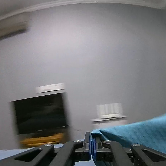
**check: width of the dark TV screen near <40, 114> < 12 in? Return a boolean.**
False

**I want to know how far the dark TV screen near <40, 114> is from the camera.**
Approx. 173.4 cm

